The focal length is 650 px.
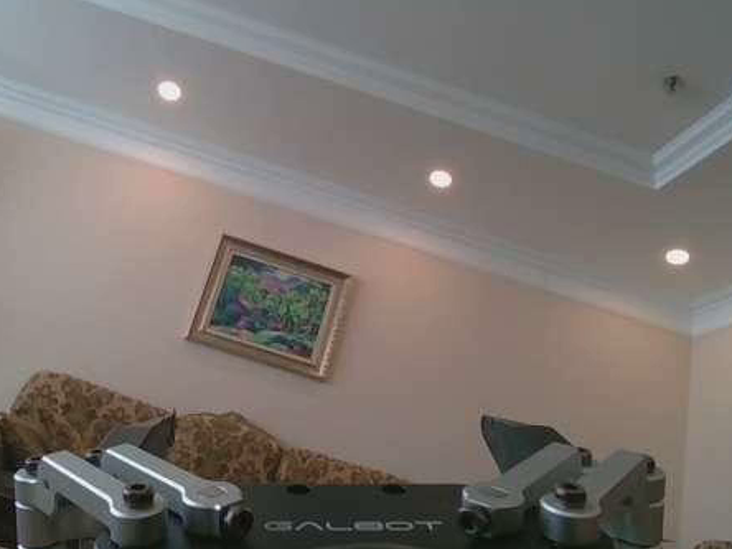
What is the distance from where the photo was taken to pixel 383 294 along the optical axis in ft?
12.489

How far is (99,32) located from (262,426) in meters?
2.164

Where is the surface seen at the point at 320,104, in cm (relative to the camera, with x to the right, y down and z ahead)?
(-23.1, -84.8, 322.5)

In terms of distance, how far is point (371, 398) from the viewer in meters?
3.583

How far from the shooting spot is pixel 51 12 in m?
2.980

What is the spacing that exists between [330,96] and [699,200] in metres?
1.872

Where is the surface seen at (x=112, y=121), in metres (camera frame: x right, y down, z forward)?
(-1.497, -0.910, 3.692)

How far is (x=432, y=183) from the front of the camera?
3.649m

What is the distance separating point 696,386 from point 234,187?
3.015 m

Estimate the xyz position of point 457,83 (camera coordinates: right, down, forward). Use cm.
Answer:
(41.7, -88.7, 305.4)

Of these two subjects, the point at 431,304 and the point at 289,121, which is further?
the point at 431,304

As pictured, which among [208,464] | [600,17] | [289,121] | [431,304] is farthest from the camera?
[431,304]

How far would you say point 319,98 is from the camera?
125.46 inches

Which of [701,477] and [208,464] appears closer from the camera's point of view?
[208,464]

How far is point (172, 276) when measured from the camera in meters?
3.524

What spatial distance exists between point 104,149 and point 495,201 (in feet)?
7.479

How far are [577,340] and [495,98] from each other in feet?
5.494

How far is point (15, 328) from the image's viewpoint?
3.212 meters

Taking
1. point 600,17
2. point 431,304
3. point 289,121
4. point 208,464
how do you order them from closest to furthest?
point 600,17 < point 208,464 < point 289,121 < point 431,304

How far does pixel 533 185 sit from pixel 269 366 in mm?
1701

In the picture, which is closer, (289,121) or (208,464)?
(208,464)

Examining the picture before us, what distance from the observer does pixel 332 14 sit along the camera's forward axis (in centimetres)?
281.1

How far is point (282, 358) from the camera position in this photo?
3523 millimetres
